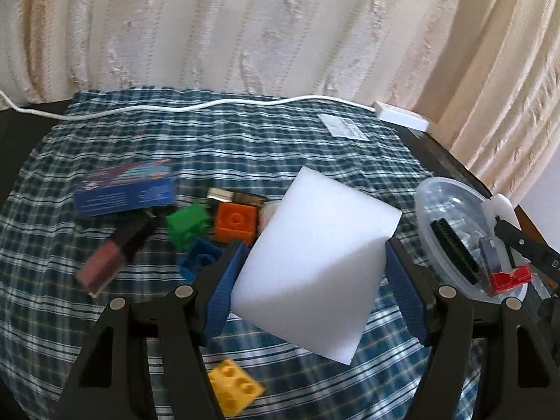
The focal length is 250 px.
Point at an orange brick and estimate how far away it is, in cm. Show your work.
Position in the image: (235, 222)
Edge pixels: (213, 220), (257, 226)
Size in the image = sqrt((257 - 213)^2 + (226 - 220)^2) = 44 px
Real size ≈ 3.8 cm
Distance from the camera = focal length * real size / size in the image = 250 * 3.8 / 44 = 21.6 cm
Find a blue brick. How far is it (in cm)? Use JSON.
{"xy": [199, 259], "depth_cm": 16.4}
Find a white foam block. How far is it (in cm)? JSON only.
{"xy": [318, 262], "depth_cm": 10.6}
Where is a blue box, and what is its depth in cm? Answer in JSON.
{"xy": [125, 190], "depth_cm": 16.1}
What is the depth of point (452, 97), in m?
0.53
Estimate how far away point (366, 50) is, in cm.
43.2
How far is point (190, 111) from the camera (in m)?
0.34
